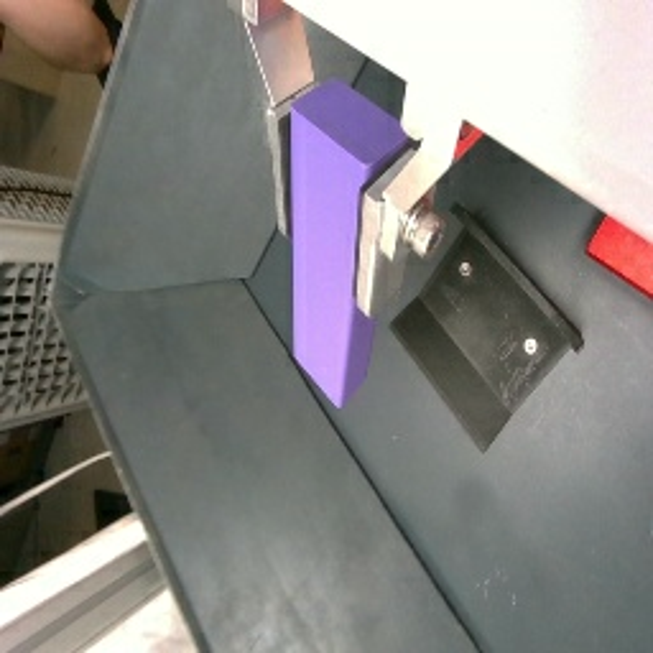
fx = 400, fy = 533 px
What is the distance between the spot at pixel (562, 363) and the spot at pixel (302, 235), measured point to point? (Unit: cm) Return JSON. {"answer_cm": 29.3}
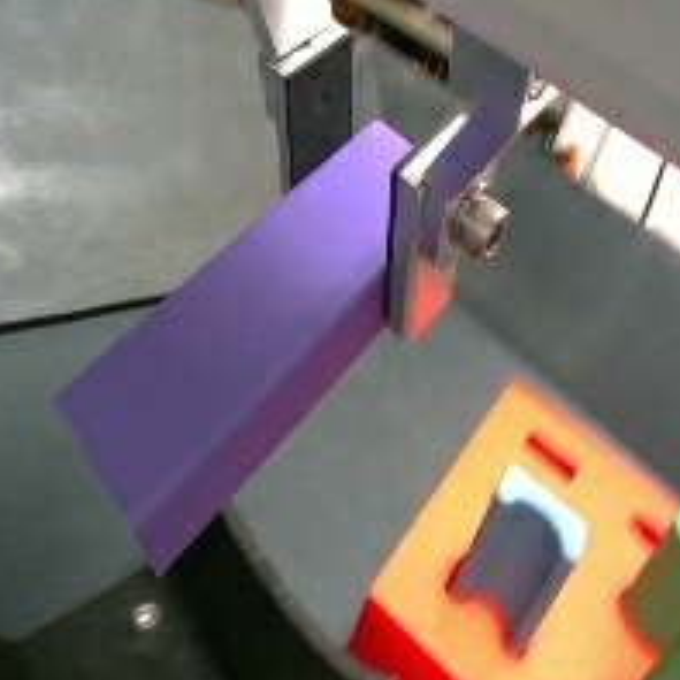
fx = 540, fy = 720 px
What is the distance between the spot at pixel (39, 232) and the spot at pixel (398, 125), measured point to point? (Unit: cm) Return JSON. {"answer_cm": 43.0}
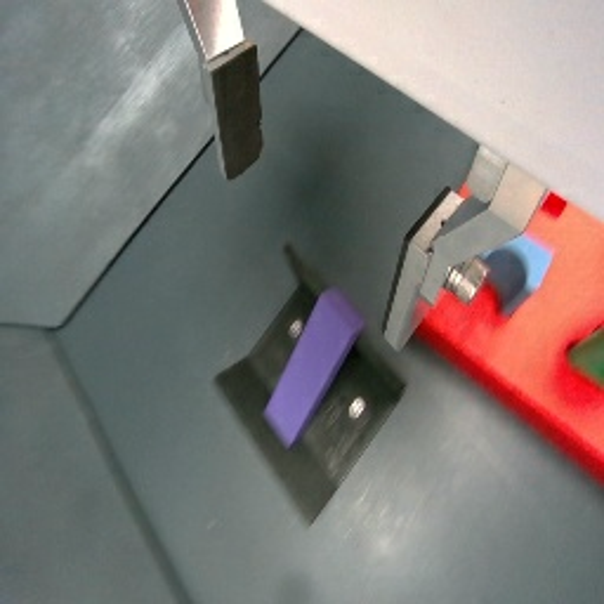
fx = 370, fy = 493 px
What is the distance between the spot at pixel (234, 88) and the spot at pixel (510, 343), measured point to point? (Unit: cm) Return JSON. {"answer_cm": 23.1}
